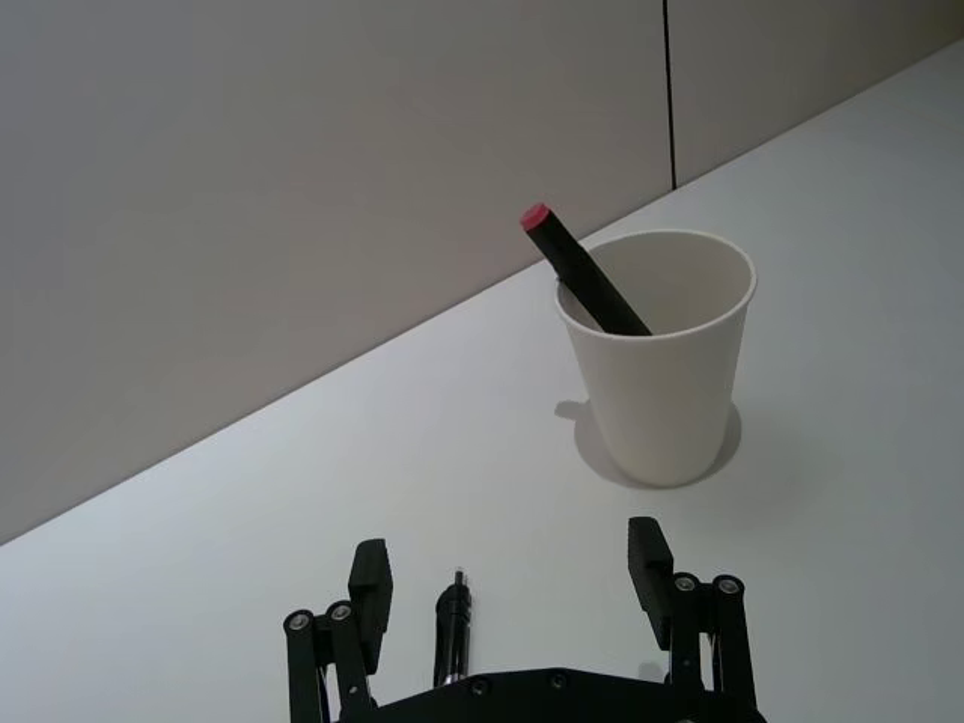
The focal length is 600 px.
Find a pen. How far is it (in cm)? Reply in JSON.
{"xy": [454, 609], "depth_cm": 28.2}
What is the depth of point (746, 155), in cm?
60.3
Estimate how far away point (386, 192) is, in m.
0.442
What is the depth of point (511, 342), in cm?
45.1
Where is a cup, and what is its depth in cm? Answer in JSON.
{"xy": [660, 387], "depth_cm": 26.1}
